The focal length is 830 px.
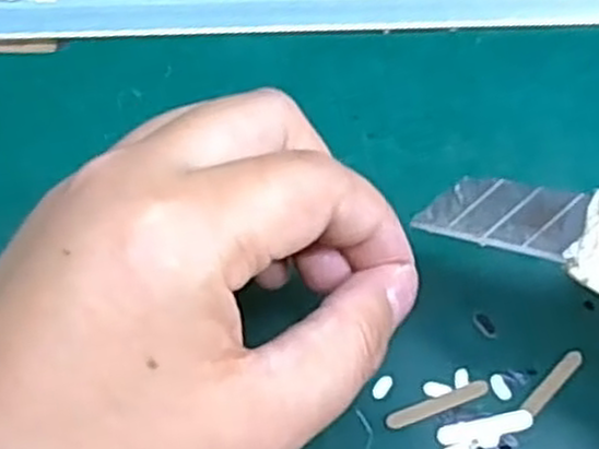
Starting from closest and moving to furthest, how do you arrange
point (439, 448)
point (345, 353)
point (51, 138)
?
point (345, 353) → point (439, 448) → point (51, 138)

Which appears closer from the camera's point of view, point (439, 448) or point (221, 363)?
point (221, 363)

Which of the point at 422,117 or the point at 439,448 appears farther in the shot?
the point at 422,117

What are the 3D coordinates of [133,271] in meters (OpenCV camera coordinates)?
(-0.030, 0.008, 0.148)

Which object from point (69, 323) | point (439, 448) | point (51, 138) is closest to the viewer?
point (69, 323)

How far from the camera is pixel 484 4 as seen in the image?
0.288 metres

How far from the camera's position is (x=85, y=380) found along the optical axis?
0.484 feet

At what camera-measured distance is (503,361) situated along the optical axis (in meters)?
0.243

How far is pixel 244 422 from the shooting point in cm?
16.3

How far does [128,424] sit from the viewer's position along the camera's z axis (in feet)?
0.492

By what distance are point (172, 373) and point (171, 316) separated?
1.1 centimetres

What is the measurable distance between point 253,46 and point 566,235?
0.136m

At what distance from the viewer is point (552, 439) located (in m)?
0.235

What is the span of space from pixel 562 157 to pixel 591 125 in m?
0.016

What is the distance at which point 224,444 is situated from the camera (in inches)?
6.30

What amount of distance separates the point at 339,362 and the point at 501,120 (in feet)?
0.418

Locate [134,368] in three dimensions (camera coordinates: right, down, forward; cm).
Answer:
(-3.0, 2.6, 15.0)

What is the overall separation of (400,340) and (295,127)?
0.271 feet

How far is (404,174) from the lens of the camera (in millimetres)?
265

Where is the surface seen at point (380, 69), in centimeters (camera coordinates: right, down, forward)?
(2.7, -5.2, 28.0)

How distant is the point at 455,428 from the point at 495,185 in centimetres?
7.3

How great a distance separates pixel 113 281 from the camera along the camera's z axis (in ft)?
0.485

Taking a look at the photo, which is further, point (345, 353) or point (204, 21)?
point (204, 21)
